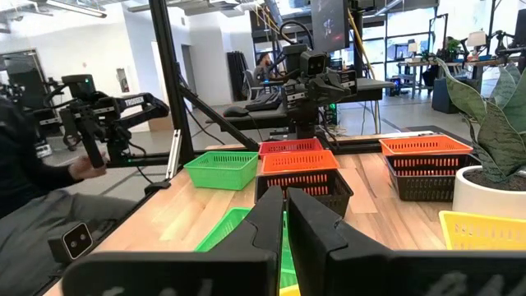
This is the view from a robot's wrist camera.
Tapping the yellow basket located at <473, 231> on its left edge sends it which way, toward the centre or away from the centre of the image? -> away from the centre
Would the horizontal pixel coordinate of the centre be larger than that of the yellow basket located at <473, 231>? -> no
